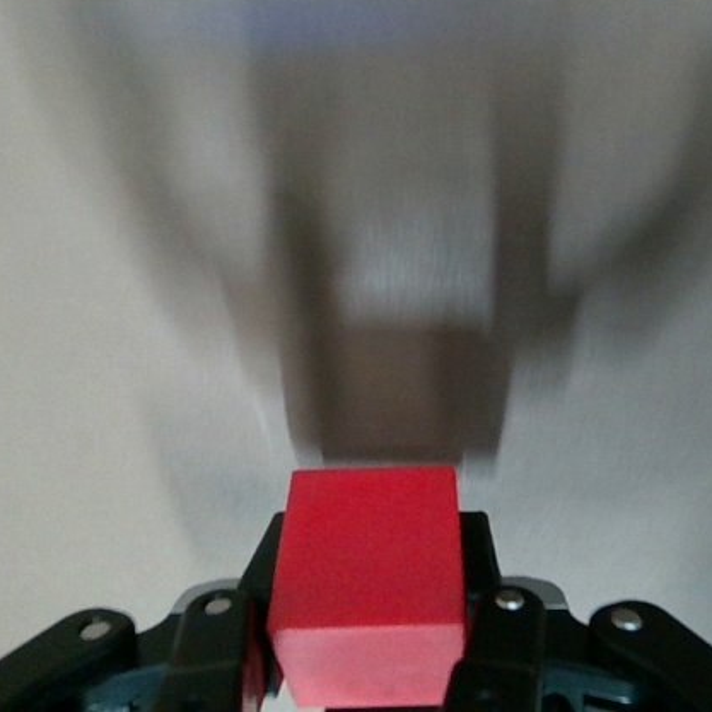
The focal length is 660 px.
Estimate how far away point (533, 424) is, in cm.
15.8
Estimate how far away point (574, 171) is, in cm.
12.2
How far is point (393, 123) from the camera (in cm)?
11.8
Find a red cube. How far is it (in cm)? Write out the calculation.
Position in the image: (369, 586)
Opposite edges: (273, 589), (464, 585)
Size in the image = sqrt((464 - 273)**2 + (589 - 585)**2) = 191 px
Physical size ~ 3.5 cm
Depth = focal length * physical size / size in the image = 660 * 3.5 / 191 = 12.1 cm
